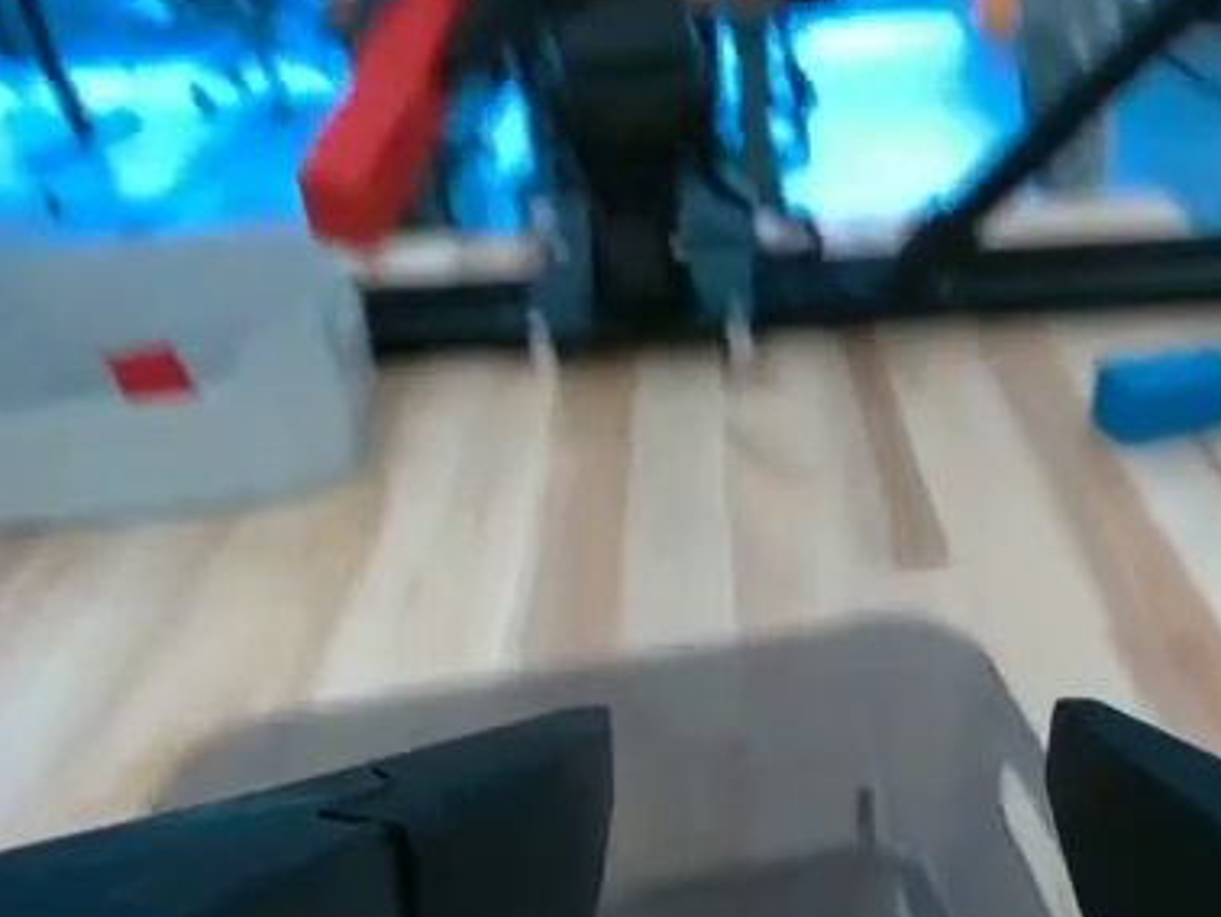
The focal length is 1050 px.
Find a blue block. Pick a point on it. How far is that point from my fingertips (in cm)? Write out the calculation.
Where the fingertips would meet: at (828, 753), depth ~ 11.0 cm
Blue block: at (1167, 395), depth ~ 47.1 cm
Forward = object depth - fingertip depth = 47.1 - 11.0 = 36.1 cm
Right of the fingertips ~ 18.7 cm
Down from the fingertips ~ -9.8 cm
Straight-line distance = sqrt(forward**2 + right**2 + down**2) = sqrt(36.1**2 + 18.7**2 + (-9.8)**2) = 41.8 cm
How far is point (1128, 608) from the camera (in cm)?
39.1
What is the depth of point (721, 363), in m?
0.562
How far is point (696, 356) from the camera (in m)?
0.567
